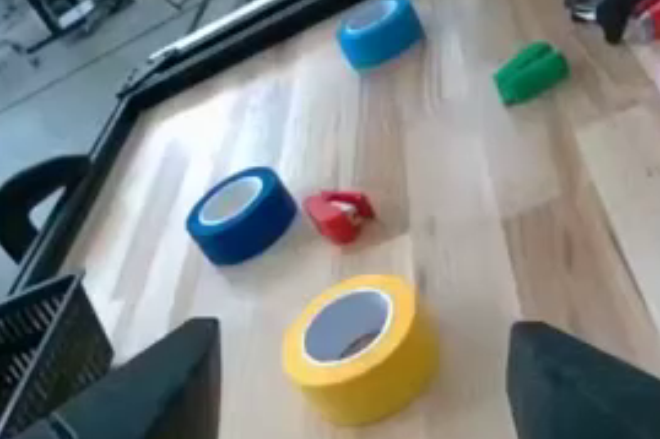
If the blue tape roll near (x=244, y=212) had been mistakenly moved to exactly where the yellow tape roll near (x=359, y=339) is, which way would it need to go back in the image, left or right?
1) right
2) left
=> 2) left
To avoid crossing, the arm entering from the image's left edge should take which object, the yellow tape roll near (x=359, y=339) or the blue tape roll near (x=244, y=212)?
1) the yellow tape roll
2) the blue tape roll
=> 2) the blue tape roll
